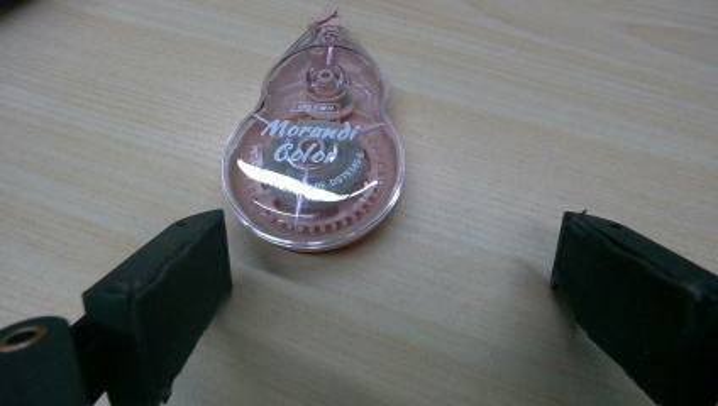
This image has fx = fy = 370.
Where along the depth axis is the roller located at (314, 159), counting from the camera?
[A] 3.3 centimetres
[B] 5.8 centimetres
[C] 10.1 centimetres
=> C
Length of the straight line joining point (415, 88) and the roller located at (314, 159)?
[A] 3.9 centimetres
[B] 5.8 centimetres
[C] 12.8 centimetres
[D] 8.6 centimetres
=> B
Now find how far point (276, 247) is from point (38, 224).
[A] 3.9 centimetres
[B] 5.4 centimetres
[C] 7.6 centimetres
=> C
Give me the range from the camera to point (217, 19).
[A] 72.6 centimetres
[B] 7.3 centimetres
[C] 33.8 centimetres
[D] 15.8 centimetres
=> D
Distance of point (276, 247) from the lens?
[A] 10.8 centimetres
[B] 18.7 centimetres
=> A
What's the length of the vector from point (408, 83) to point (571, 137)?
[A] 6.0 centimetres
[B] 3.3 centimetres
=> A
Range to point (38, 224)?
[A] 5.3 centimetres
[B] 11.4 centimetres
=> B
